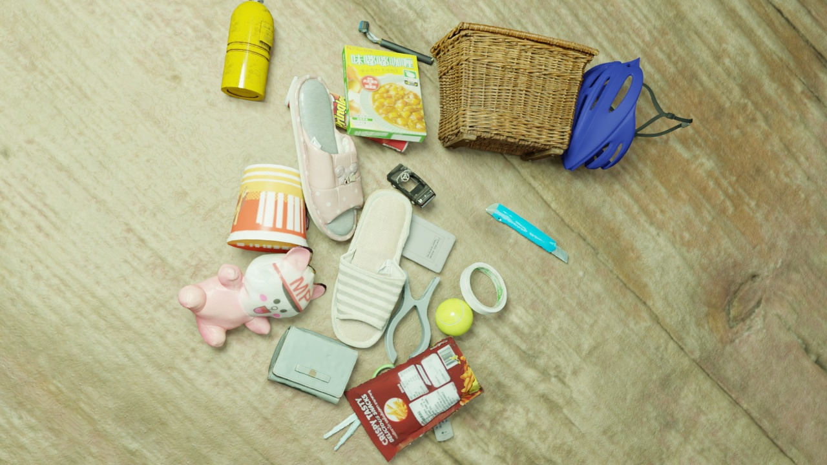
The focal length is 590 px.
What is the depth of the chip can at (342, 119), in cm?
100.9
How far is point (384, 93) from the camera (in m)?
0.987
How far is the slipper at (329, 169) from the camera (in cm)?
95.4
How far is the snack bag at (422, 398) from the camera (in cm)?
99.7
